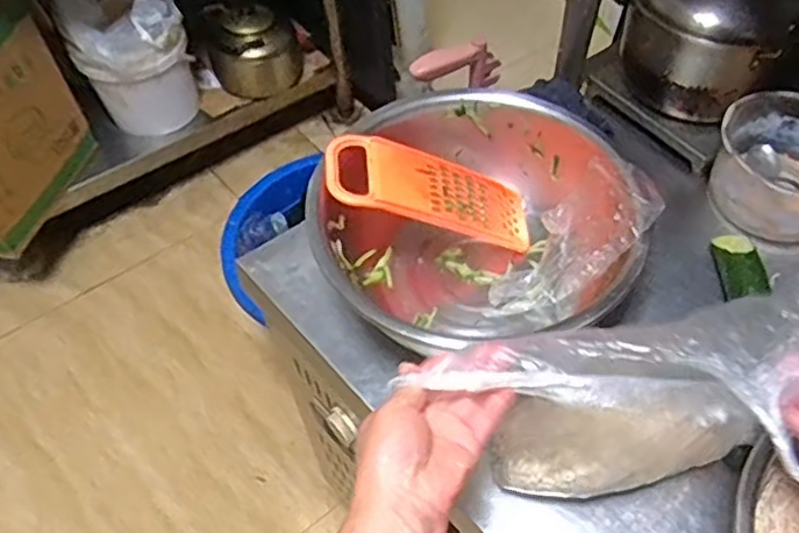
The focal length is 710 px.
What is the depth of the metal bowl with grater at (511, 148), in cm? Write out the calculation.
Edge pixels: (305, 208), (661, 208)
Actual size ≈ 38.3 cm
Size in pixels = 661 − 305 = 356 px
Distance from the camera = focal length × actual size / size in pixels = 710 × 38.3 / 356 = 76.4 cm
